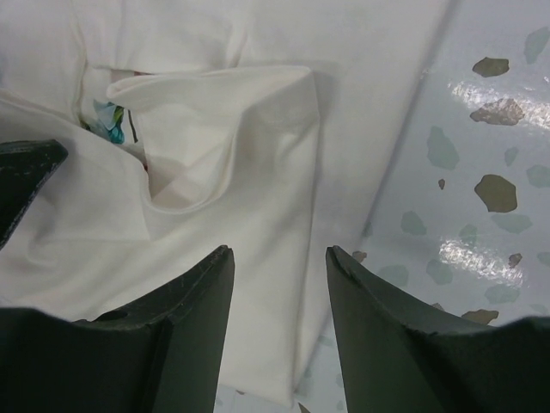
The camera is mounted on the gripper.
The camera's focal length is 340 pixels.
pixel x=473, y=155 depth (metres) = 0.161
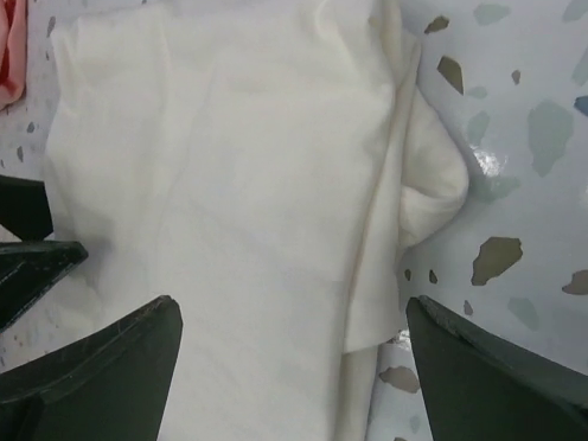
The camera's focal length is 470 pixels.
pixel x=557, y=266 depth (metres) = 0.170
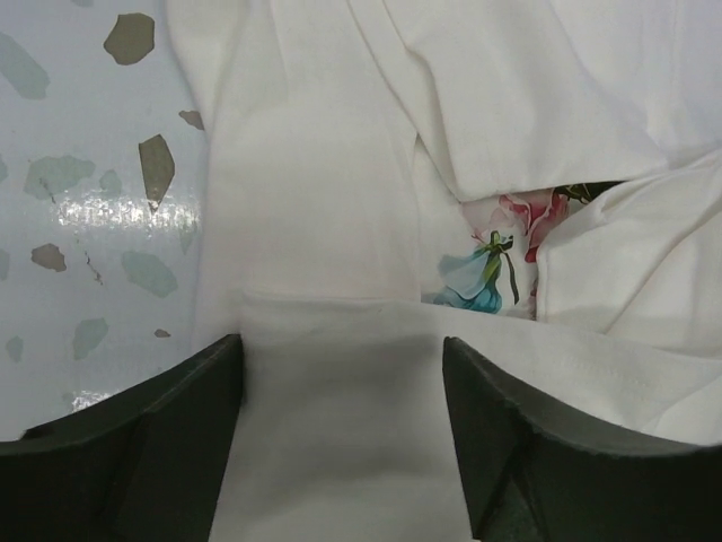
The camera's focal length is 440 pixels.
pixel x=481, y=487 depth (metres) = 0.101
